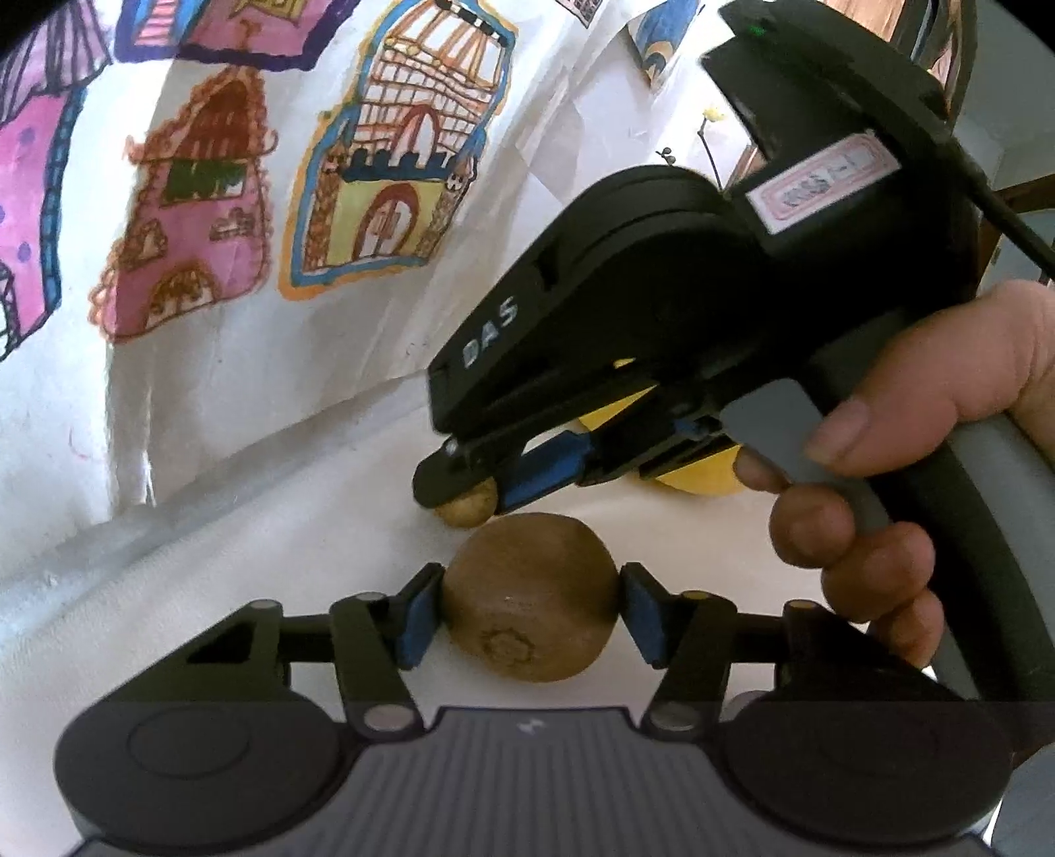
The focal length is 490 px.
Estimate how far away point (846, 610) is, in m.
0.081
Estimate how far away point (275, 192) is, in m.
0.092
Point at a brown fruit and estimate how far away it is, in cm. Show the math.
Pixel: (533, 584)
Edge pixels: (442, 593), (619, 601)
Size in the image = sqrt((619 - 442)**2 + (601 - 593)**2) = 177 px
Real size ~ 4.9 cm
Distance from the camera = focal length * real size / size in the image = 490 * 4.9 / 177 = 13.6 cm
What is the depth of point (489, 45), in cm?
11.9
